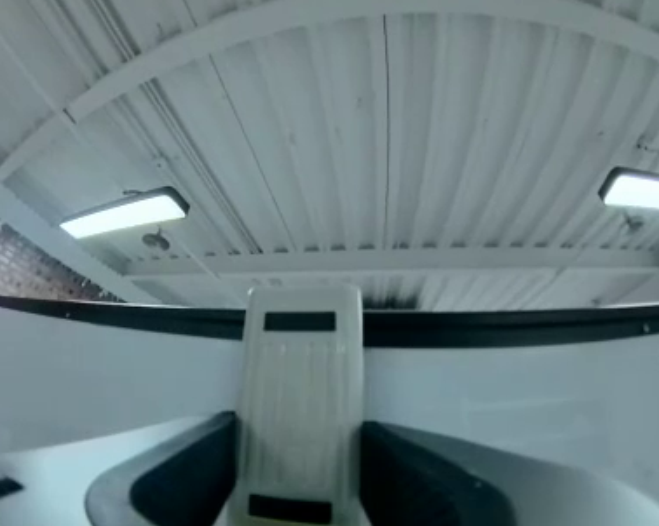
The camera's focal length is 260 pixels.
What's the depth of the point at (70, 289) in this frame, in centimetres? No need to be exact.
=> around 186 centimetres
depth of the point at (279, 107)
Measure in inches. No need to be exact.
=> around 48 inches
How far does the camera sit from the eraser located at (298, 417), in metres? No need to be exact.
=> around 0.09 metres
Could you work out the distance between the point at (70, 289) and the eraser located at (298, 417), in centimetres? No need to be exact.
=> around 307 centimetres
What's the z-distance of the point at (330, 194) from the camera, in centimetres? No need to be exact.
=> around 173 centimetres
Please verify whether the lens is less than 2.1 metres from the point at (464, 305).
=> no
